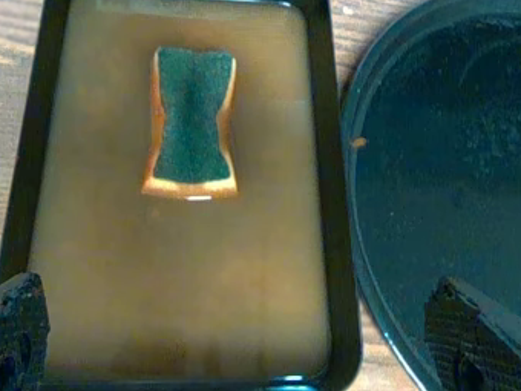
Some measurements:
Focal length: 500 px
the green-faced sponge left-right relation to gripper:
Left.
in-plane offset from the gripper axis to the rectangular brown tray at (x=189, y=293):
2.8 cm to the left and 14.2 cm down.
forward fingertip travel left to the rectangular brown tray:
14.4 cm.
